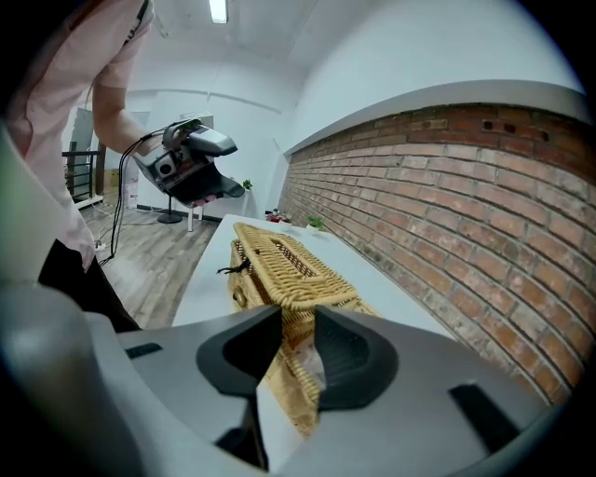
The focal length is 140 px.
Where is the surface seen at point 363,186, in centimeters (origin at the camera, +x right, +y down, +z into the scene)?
(32.8, -25.1, 64.8)

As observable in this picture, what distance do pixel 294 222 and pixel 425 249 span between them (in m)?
1.188

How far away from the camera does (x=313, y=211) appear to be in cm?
110.6

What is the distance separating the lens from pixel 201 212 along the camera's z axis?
2040 millimetres

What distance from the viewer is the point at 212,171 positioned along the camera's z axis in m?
0.202

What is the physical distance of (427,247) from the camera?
348 mm

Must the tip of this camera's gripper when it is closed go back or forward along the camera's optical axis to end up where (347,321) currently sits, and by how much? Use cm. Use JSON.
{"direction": "back", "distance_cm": 3.1}

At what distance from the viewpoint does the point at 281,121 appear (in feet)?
6.192

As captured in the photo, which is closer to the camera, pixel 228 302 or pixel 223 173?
pixel 228 302

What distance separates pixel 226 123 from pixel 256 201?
134.9 cm

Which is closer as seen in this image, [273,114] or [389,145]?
[389,145]

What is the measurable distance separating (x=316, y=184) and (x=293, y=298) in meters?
1.142

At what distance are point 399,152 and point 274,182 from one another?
200.9 centimetres

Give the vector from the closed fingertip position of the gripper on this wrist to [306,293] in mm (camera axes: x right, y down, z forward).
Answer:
(15, -2, 14)

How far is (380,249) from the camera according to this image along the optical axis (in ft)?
1.701

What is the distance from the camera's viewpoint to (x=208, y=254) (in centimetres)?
30.0

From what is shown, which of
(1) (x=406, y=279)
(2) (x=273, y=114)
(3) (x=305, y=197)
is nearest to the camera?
(1) (x=406, y=279)

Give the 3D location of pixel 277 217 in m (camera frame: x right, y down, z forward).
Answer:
(-0.244, -0.230, 1.666)

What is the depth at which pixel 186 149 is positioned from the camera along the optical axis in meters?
0.155

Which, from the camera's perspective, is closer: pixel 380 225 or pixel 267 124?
pixel 380 225

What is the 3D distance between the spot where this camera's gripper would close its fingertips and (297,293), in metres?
0.013

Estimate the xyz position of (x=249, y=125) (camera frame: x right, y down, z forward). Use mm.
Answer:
(-761, -1726, 1778)

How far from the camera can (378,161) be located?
1.872 feet

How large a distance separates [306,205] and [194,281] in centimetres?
112.3

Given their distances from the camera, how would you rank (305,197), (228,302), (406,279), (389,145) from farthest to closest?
1. (305,197)
2. (389,145)
3. (406,279)
4. (228,302)

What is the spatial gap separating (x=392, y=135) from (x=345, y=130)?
0.449 metres

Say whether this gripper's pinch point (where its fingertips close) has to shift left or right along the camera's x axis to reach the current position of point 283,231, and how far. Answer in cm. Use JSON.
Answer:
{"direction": "left", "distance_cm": 5.6}
